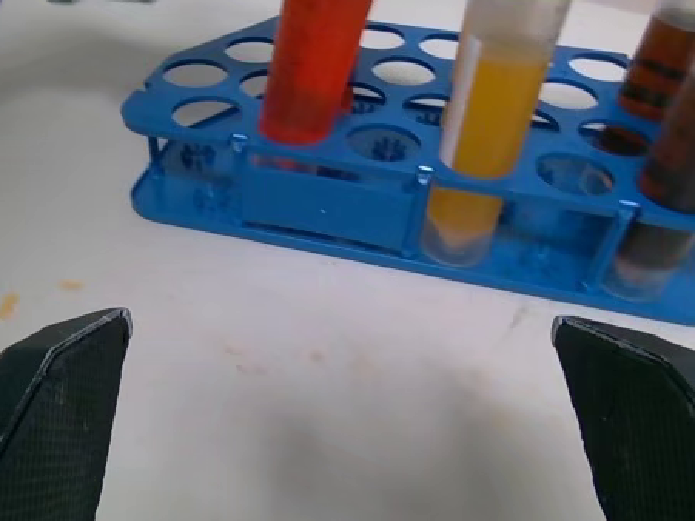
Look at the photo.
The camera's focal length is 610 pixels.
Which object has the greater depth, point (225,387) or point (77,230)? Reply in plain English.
Point (77,230).
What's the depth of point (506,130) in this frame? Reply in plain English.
It's about 20.8 centimeters away.
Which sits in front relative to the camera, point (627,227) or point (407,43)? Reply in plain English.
Point (627,227), I think.
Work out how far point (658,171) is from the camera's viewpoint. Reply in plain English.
Around 21.8 centimeters.
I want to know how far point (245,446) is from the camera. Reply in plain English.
I'd say 18.4 centimeters.
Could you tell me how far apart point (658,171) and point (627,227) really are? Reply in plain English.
My estimate is 2.1 centimeters.
